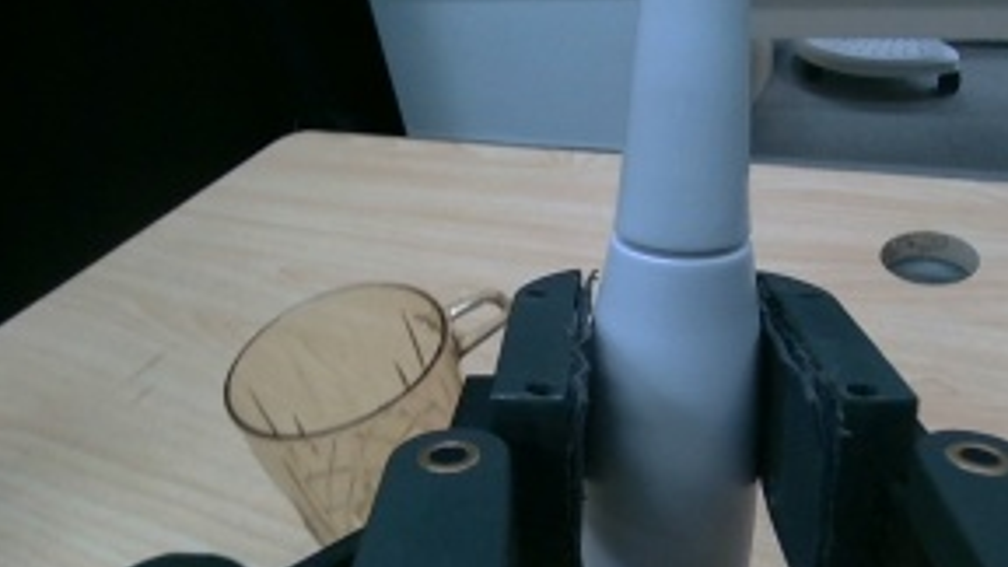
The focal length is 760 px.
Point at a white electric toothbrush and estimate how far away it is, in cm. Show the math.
Position in the image: (670, 467)
Edges: (604, 283), (755, 292)
Apparent span = sqrt((755 - 604)**2 + (292 - 283)**2) = 151 px
Real span ~ 1.8 cm
Distance from the camera = focal length * real span / apparent span = 760 * 1.8 / 151 = 9.1 cm
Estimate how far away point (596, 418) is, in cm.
9.4
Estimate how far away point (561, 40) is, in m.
1.552
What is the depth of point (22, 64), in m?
1.190
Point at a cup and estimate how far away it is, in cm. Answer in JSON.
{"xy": [341, 383], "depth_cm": 29.3}
